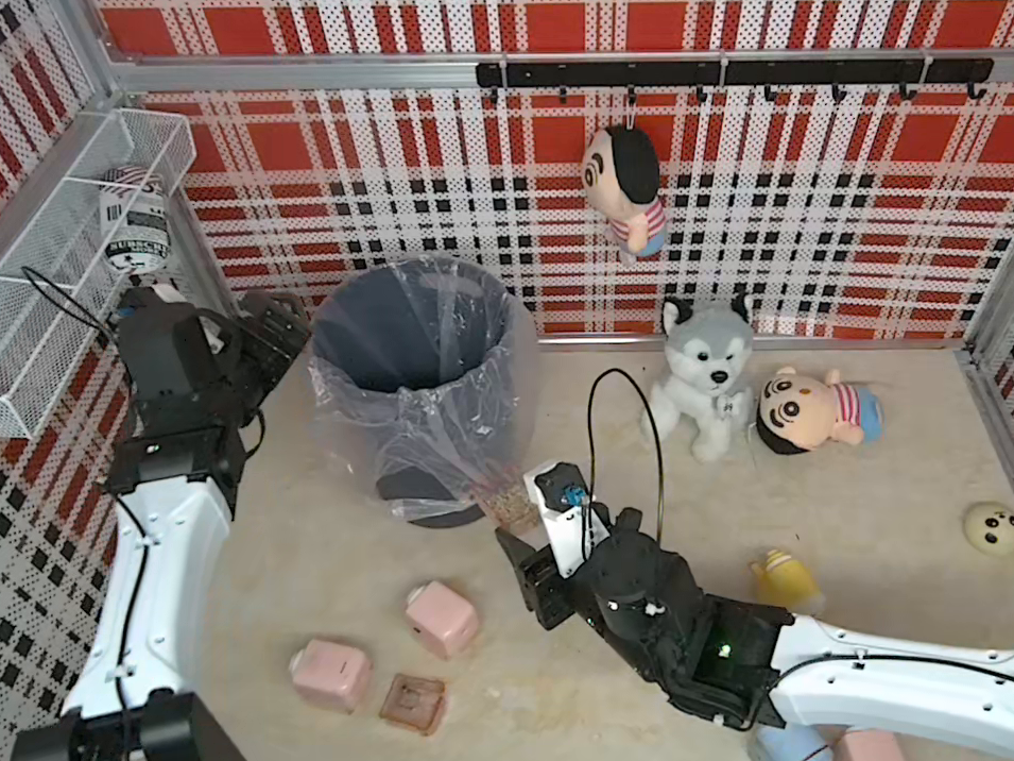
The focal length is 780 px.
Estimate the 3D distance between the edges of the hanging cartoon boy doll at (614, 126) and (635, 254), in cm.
15.6
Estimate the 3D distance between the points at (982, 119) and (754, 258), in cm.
34.4
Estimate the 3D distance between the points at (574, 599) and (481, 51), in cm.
65.2
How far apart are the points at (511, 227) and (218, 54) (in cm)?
41.9
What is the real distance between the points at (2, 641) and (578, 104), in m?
0.854
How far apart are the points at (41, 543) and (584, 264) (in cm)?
77.2
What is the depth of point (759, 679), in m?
0.536
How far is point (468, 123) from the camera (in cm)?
99.0
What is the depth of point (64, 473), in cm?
85.9
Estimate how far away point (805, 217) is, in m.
1.119
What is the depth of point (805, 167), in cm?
105.7
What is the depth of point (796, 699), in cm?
52.4
